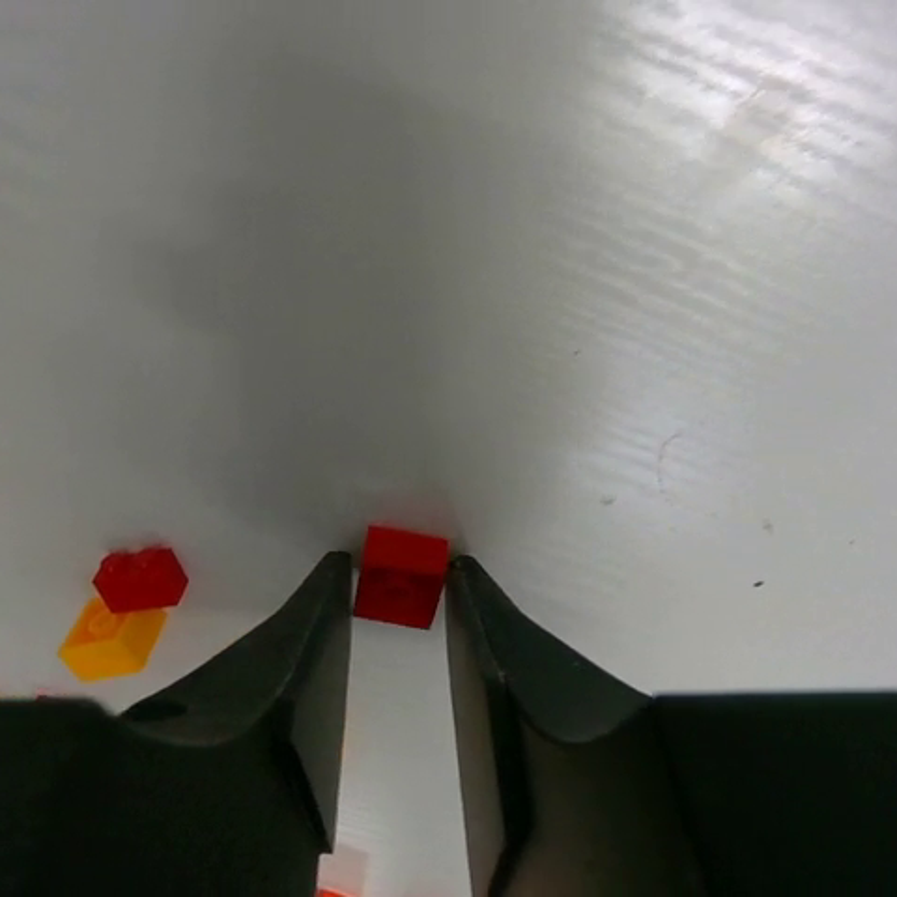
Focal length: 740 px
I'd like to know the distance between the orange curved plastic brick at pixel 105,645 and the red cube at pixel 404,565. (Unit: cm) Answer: About 6.6 cm.
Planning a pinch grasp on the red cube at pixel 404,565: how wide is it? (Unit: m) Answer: I'd say 0.016 m.
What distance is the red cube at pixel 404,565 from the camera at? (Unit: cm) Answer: Looks like 14.0 cm.
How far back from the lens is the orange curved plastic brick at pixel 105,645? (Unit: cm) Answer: 15.1 cm from the camera.
